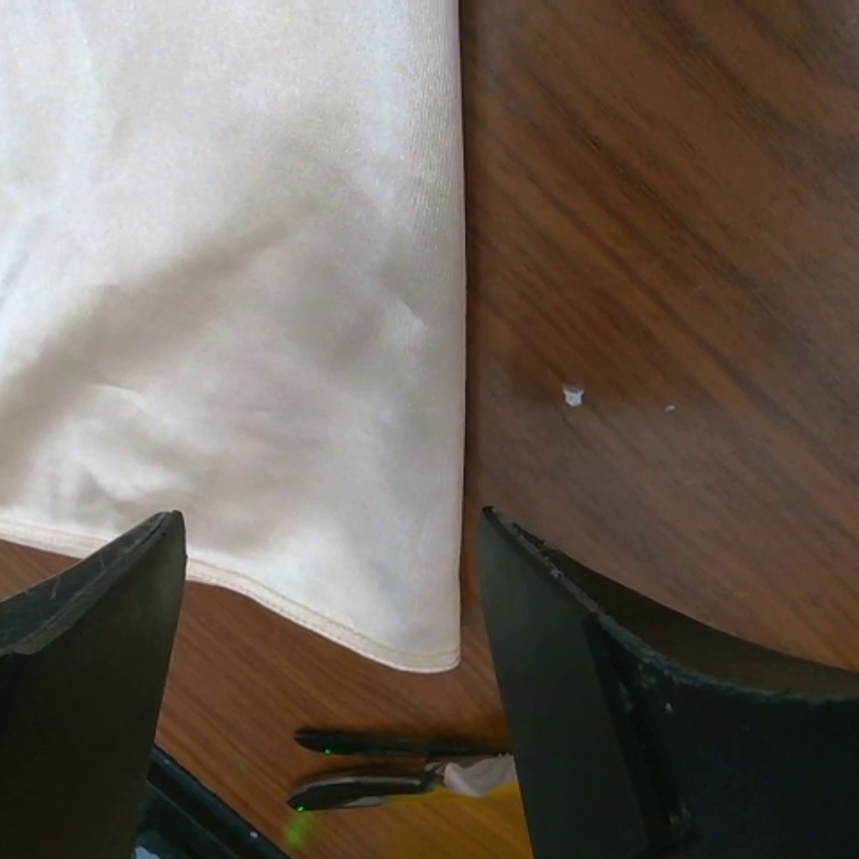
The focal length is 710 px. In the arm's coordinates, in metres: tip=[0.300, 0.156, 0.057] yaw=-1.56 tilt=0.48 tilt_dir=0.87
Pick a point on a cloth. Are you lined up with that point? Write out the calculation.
Cloth: at (131, 251)
Where the gripper would land: (394, 418)
Offset right in the picture ≈ -0.078 m
Offset up in the picture ≈ 0.036 m
Picture right, in the arm's axes = (cos(yaw), sin(yaw)) = (cos(-1.56), sin(-1.56)) = (0.011, -1.000)
Picture up, in the arm's axes = (-sin(yaw), cos(yaw)) = (1.000, 0.011)
Move = offset right × picture right + offset up × picture up = -0.078 × (0.011, -1.000) + 0.036 × (1.000, 0.011) = (0.035, 0.078) m
Goal = tip + move = (0.300, 0.156) + (0.035, 0.078) = (0.335, 0.234) m
Distance to move = √(0.035² + 0.078²) = 0.085 m
Lined up (within 0.02 m)? 0.085 ≥ 0.02, so no
